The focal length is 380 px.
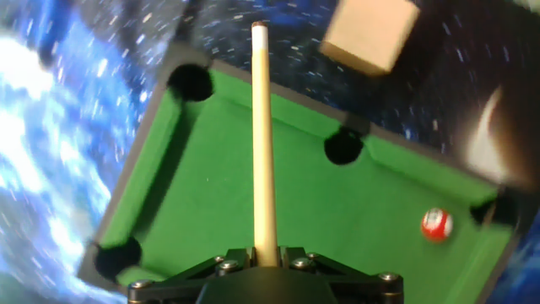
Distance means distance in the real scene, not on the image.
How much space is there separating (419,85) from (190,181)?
25.1 centimetres

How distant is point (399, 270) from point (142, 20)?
0.347 m

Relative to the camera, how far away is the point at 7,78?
0.364 meters

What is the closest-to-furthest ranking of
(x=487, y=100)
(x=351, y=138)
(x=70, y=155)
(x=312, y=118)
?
(x=312, y=118) → (x=351, y=138) → (x=70, y=155) → (x=487, y=100)

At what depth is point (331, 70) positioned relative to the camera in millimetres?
392

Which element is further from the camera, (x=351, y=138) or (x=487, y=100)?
(x=487, y=100)

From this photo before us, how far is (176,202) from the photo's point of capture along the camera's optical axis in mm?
342

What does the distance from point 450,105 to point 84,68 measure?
1.216ft

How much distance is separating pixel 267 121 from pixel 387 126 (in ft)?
0.797

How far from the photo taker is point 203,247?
0.350 m

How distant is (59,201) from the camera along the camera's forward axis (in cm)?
38.0

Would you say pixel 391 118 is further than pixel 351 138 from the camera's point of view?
Yes

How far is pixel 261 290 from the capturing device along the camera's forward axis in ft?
0.356

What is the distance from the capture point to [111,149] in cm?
38.0

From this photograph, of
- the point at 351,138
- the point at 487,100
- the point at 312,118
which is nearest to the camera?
the point at 312,118

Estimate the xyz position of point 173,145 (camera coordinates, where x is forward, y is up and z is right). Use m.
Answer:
(0.335, 0.002, -0.087)

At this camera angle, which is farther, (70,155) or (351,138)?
(70,155)

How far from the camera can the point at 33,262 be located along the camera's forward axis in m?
0.384

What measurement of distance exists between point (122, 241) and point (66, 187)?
0.302 ft

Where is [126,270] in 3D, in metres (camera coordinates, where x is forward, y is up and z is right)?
(0.344, -0.110, -0.131)

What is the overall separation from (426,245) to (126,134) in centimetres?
31.2

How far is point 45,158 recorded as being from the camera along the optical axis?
0.375 meters

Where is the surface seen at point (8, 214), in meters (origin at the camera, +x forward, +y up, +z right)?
(0.377, -0.065, -0.260)
